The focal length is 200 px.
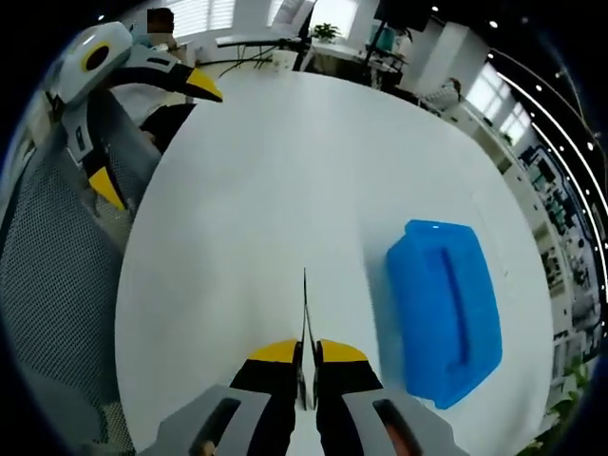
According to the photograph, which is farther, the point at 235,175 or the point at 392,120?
the point at 392,120

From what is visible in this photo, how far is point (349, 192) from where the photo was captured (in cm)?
23.3

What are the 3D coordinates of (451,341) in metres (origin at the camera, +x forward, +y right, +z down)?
(0.167, 0.168, 0.114)

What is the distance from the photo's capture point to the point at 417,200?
10.17 inches

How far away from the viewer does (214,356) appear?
0.128 m

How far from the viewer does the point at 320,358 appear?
8.2 cm

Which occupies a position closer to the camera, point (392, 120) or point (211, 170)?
point (211, 170)

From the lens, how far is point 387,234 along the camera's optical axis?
8.49 inches

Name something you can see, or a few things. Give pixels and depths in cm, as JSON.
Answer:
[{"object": "tweezers", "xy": [304, 303], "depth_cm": 16.4}, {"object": "blue container", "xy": [441, 313], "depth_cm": 18.1}]

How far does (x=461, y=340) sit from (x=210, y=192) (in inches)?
13.33

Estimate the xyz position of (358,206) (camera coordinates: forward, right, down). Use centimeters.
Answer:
(22.5, 6.0, -4.2)

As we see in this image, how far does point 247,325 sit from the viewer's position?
146 millimetres

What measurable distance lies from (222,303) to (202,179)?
0.142 metres

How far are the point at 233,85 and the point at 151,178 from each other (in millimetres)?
327

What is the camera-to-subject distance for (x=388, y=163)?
28.4cm

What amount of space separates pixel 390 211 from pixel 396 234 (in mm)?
33

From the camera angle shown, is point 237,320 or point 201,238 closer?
point 237,320

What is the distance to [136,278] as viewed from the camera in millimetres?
137
